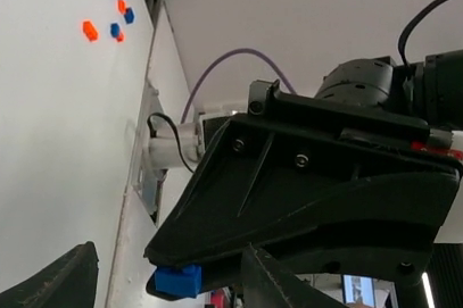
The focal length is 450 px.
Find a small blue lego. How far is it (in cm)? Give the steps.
Location: (176, 283)
Endpoints: (154, 284), (202, 280)
Apparent size = sqrt((202 - 154)**2 + (284 - 280)**2) = 48 px
True size ~ 1.8 cm
Depth = focal length * true size / apparent size = 450 * 1.8 / 48 = 16.9 cm
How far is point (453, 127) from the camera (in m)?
0.23
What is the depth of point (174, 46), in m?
0.88
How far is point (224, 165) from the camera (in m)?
0.20
